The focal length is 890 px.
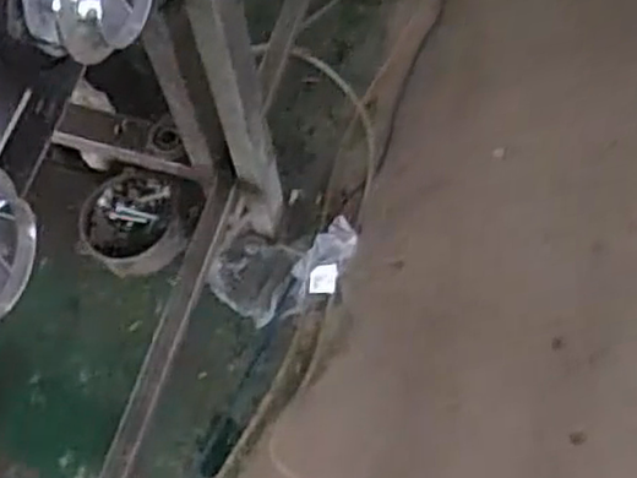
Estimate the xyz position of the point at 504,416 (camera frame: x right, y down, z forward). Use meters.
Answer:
(0.276, 0.264, 1.316)

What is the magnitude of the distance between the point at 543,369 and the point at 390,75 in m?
0.591

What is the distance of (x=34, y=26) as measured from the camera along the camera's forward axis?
532 mm

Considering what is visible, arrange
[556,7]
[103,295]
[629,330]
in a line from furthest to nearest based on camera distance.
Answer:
[556,7] > [103,295] > [629,330]

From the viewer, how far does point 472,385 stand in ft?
4.335

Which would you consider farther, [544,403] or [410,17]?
[410,17]

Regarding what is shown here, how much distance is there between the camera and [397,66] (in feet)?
5.200

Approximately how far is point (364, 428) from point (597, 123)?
700 millimetres

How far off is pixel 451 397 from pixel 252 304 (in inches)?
13.20

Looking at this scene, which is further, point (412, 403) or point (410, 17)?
point (410, 17)

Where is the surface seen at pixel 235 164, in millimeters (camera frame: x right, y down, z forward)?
(-112, -101, 1218)

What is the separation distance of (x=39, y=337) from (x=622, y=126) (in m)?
1.049

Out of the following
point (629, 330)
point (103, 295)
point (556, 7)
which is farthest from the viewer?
point (556, 7)

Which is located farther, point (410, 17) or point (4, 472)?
point (410, 17)

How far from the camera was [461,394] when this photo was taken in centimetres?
131.9

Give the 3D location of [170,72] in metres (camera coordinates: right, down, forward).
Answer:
(-0.172, -0.194, 1.048)

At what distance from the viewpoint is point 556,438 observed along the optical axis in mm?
1309

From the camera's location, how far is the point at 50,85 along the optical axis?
0.624 m

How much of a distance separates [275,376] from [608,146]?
2.341 feet

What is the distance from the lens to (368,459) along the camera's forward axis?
4.226 feet

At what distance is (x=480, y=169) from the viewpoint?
156.0 cm

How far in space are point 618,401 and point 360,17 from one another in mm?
818

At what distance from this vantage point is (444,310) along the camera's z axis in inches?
52.53
